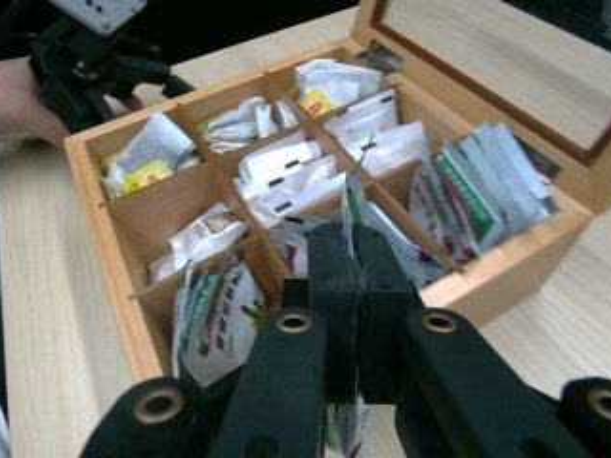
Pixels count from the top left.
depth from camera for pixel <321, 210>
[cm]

22.5 centimetres

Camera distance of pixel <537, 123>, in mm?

232 millimetres

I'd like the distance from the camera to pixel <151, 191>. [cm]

24.7 centimetres

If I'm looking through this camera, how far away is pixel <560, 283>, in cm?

26.8 centimetres

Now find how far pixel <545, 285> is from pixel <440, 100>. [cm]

13.9 centimetres

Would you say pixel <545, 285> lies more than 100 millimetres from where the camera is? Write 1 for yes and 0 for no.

1

